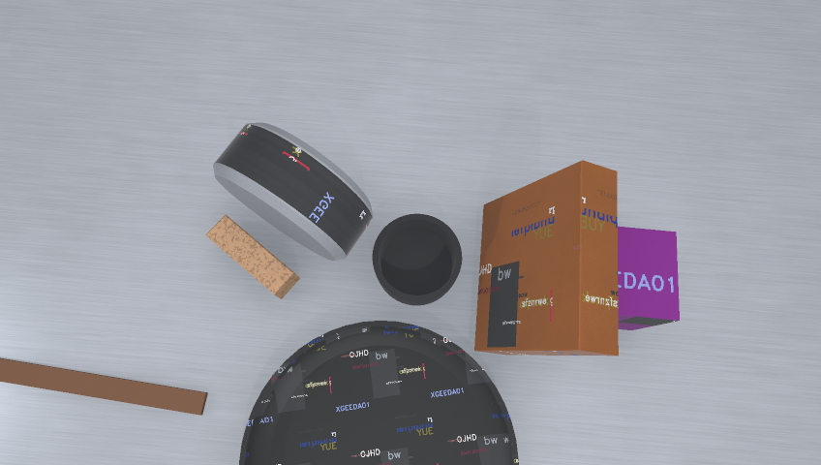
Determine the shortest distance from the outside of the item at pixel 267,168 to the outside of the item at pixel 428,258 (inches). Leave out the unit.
0.3
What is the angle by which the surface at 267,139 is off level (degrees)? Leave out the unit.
17
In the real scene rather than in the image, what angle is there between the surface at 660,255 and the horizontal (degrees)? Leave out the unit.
0
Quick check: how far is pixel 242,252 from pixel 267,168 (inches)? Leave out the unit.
3.0
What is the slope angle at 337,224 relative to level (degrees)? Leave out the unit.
57
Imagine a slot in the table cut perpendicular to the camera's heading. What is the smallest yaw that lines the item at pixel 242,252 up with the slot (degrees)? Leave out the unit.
39
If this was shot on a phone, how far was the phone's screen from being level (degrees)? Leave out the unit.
15
